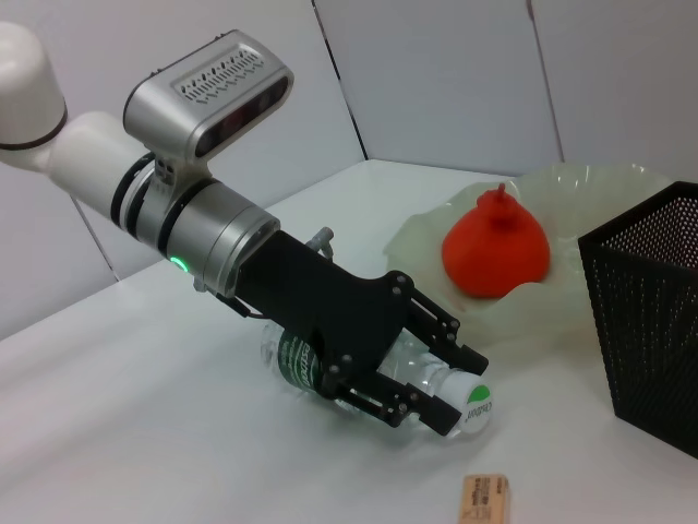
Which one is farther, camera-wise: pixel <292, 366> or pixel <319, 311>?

Pixel <292, 366>.

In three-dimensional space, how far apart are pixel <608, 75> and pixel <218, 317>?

About 0.429 metres.

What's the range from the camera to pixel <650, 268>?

About 0.288 metres.

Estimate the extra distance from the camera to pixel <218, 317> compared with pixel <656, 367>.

About 0.353 metres.

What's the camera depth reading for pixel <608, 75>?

About 0.578 metres.

